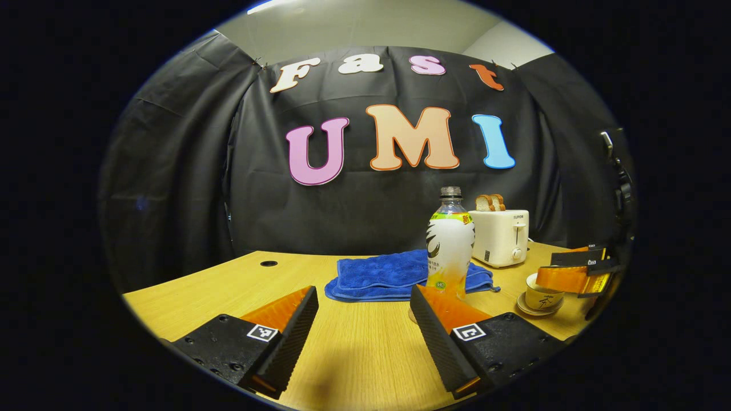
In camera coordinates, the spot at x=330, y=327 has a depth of 20 centimeters.
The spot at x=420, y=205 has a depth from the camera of 73 centimeters.
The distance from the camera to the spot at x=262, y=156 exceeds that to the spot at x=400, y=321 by 54 centimeters.
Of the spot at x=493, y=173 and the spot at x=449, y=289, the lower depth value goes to the spot at x=449, y=289.
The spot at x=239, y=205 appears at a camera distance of 69 centimeters.
